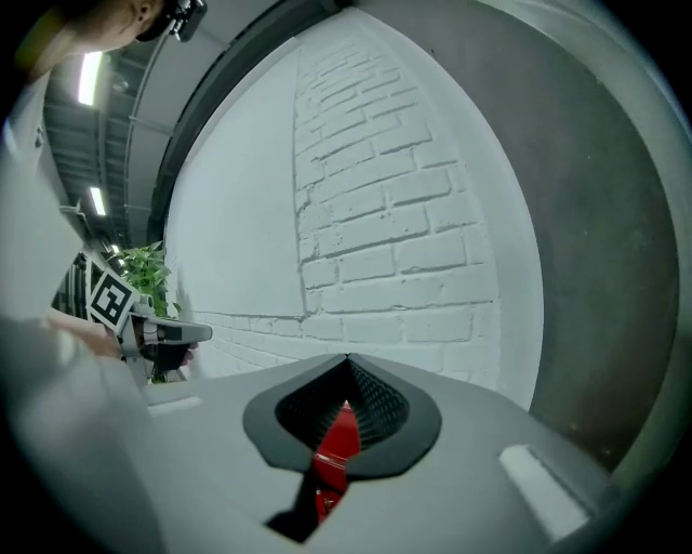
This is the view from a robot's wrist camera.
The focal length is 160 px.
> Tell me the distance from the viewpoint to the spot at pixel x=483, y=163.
Approximately 19.8cm.
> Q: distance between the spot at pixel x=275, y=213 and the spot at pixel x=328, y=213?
Approximately 18.1cm.
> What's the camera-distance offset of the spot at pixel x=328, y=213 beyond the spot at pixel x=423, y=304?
Approximately 8.5cm.
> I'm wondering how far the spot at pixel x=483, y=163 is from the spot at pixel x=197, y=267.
Approximately 125.5cm.
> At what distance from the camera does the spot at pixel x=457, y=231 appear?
Approximately 23.9cm.
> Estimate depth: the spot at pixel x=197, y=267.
Approximately 76.0cm.
